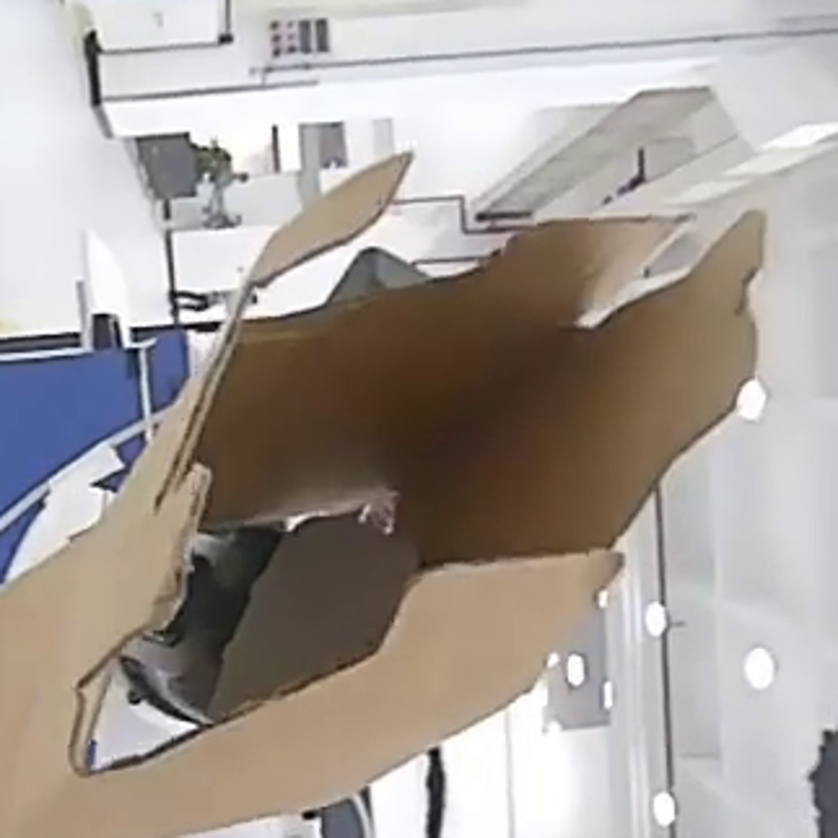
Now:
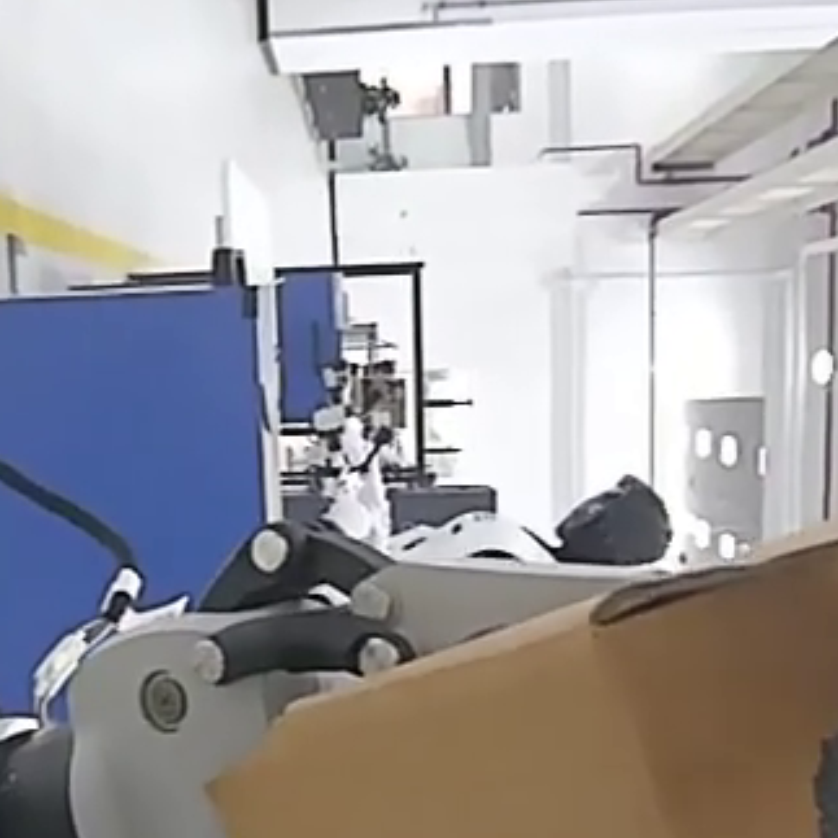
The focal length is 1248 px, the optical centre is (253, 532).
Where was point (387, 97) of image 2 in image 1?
[218, 157]
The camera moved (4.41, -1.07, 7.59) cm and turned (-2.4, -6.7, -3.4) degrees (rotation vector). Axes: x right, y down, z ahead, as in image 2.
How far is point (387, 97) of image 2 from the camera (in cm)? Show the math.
Match in image 1: (218, 157)
Lens distortion: small
With the camera's turn undone = (218, 157) rotated by (2.4, 6.7, 3.4) degrees = (389, 100)
Shift in y = 100 - 97 = 3 px, too small to triangulate
Estimated depth ≈ 723.1 cm
